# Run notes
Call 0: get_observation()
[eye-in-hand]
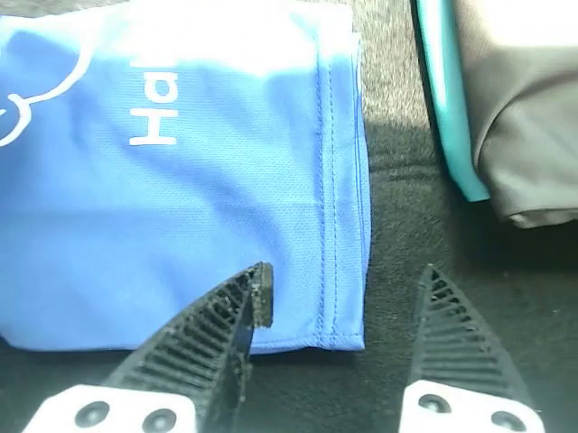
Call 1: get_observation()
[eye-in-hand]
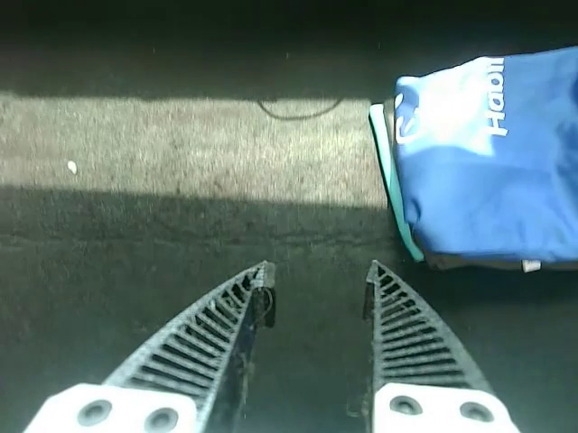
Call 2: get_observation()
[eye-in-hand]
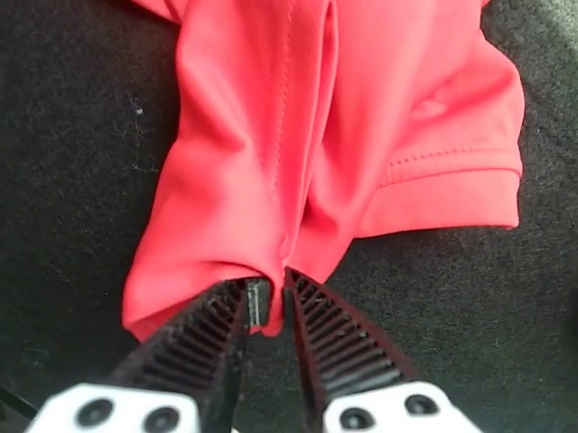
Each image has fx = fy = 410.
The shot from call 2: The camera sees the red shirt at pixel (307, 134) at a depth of fourteen centimetres.
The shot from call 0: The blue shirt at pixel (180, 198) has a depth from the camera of eighteen centimetres.
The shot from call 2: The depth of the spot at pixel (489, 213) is fifteen centimetres.
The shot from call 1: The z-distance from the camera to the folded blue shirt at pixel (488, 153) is twenty-nine centimetres.
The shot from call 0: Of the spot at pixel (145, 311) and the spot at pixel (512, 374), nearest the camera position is the spot at pixel (512, 374).
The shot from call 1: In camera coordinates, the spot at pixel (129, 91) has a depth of forty-three centimetres.
